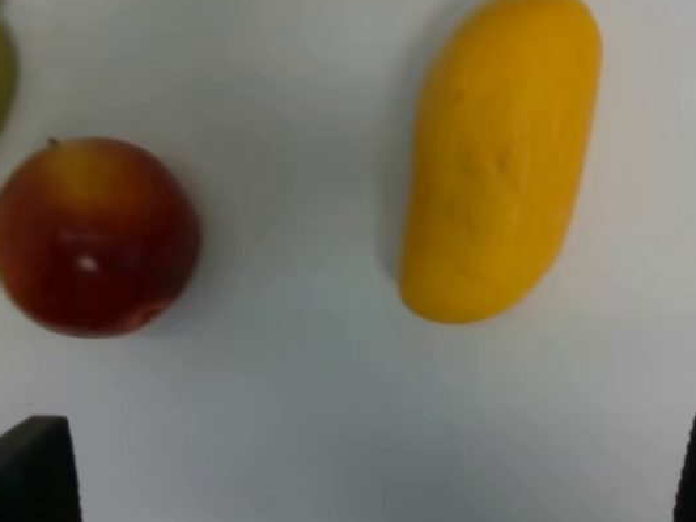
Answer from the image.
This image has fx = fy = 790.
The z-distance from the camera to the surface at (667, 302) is 29.1 cm.
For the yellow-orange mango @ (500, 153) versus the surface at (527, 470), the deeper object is the surface at (527, 470).
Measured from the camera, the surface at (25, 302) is 27.4 cm away.
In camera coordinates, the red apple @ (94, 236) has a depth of 26.6 cm.
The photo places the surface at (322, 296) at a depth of 33.7 cm.
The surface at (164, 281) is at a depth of 28.5 cm.
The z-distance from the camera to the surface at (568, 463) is 30.6 cm.
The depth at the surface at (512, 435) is 31.3 cm.
